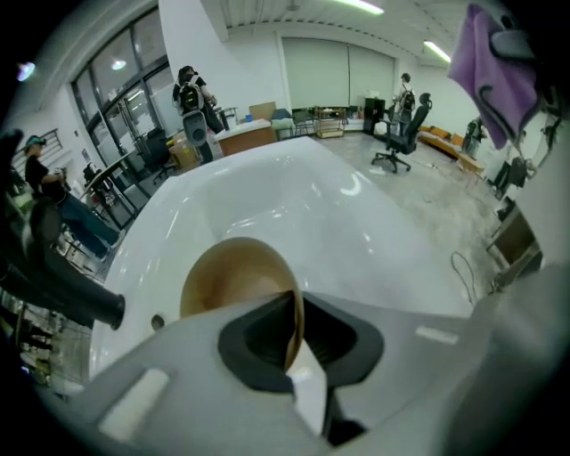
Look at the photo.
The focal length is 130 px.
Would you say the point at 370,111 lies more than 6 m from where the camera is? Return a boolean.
False

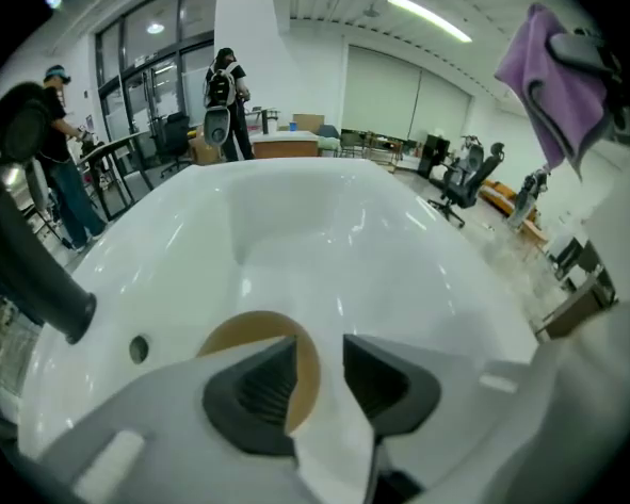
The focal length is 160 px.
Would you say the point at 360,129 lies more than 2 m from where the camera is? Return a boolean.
True

